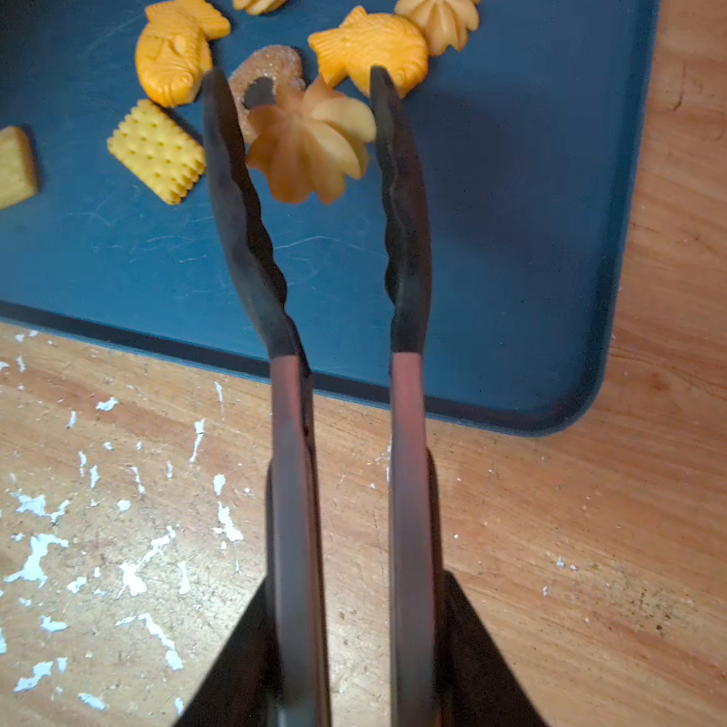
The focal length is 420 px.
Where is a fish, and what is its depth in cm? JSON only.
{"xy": [382, 40], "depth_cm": 20.6}
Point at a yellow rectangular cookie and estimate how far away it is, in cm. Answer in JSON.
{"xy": [164, 156], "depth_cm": 21.6}
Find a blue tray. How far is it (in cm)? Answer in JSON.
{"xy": [102, 265], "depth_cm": 22.4}
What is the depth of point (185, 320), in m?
0.22
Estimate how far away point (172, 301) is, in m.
0.22
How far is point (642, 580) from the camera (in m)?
0.20
